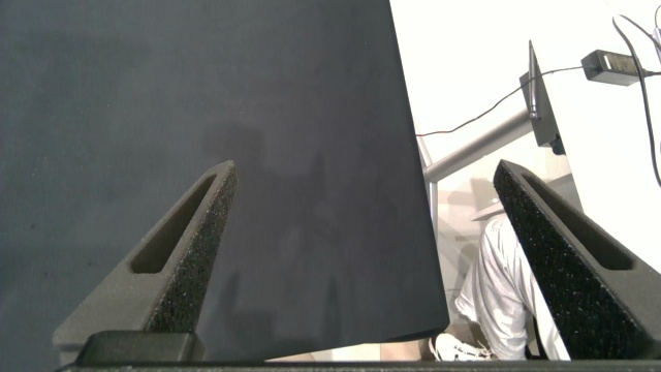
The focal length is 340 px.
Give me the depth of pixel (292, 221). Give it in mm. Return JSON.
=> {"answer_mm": 372}
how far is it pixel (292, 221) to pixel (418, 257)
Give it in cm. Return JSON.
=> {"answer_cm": 16}
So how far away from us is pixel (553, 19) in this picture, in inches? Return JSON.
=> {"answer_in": 26}
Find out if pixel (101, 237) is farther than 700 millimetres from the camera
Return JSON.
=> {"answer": false}
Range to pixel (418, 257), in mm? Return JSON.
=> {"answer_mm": 402}
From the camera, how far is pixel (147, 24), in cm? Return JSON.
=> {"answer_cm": 39}
